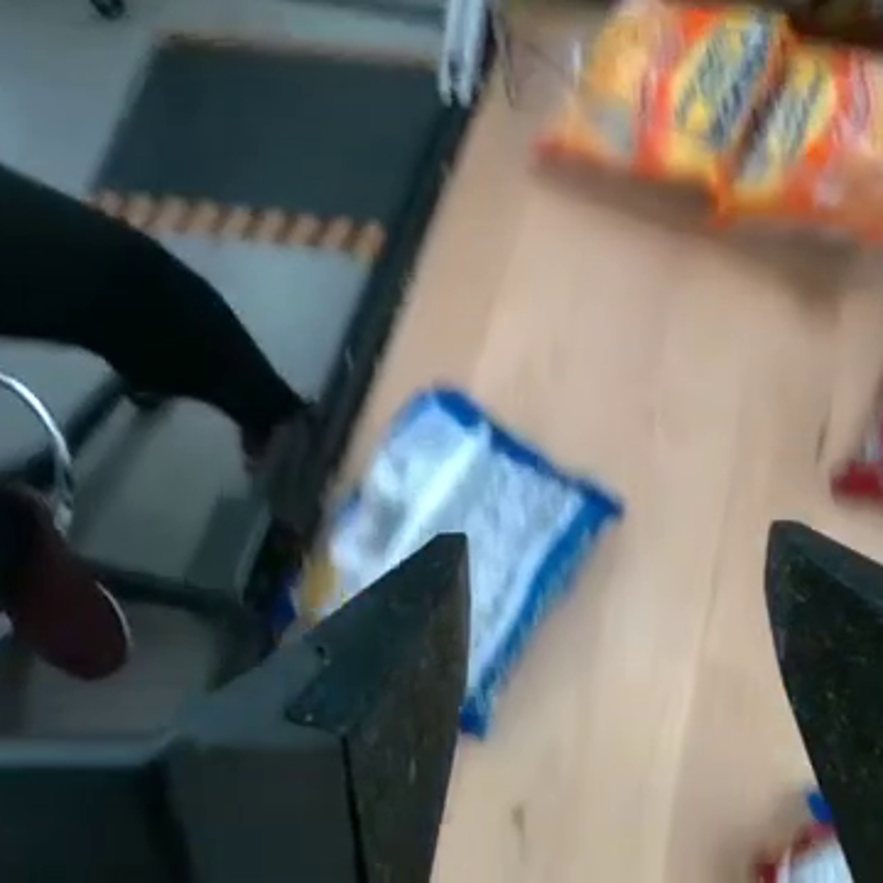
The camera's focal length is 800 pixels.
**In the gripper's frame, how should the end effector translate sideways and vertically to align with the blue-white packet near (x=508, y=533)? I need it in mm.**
left: 23 mm, down: 105 mm

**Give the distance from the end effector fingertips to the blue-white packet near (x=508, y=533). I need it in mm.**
239 mm

